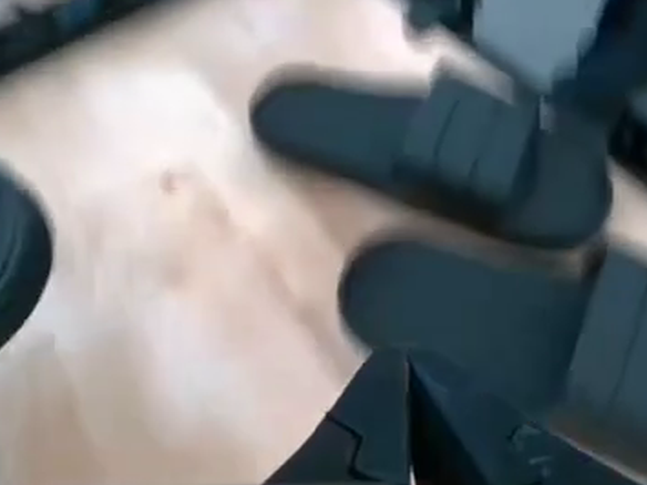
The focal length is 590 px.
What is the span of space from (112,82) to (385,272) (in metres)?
0.338

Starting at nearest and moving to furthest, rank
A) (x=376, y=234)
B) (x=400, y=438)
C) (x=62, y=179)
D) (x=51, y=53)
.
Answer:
(x=400, y=438)
(x=376, y=234)
(x=62, y=179)
(x=51, y=53)

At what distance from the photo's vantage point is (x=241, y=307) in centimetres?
37.8

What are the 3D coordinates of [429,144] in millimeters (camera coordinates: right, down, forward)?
(65, -59, 360)

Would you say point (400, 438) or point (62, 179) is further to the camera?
point (62, 179)

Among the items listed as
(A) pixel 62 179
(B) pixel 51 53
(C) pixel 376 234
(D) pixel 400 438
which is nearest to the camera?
(D) pixel 400 438

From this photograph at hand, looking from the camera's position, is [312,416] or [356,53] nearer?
[312,416]

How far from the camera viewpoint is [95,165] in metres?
0.479

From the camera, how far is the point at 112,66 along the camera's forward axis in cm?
55.1

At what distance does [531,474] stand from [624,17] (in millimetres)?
925

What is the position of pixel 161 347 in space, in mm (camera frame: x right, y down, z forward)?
(-101, 66, 371)

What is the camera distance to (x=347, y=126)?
0.411m

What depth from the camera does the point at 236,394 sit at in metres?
0.345

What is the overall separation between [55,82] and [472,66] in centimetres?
37.3

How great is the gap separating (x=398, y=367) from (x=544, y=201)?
286 mm

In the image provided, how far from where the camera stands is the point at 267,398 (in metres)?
0.340

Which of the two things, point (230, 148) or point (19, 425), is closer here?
point (19, 425)

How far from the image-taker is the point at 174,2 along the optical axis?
59.8 cm

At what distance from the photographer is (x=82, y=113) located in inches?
20.42

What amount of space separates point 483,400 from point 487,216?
28.8cm

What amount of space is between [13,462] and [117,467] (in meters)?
0.065

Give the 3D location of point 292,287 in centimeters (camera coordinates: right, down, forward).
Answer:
(-1.9, 2.9, 38.1)

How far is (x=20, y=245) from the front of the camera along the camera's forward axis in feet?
0.662
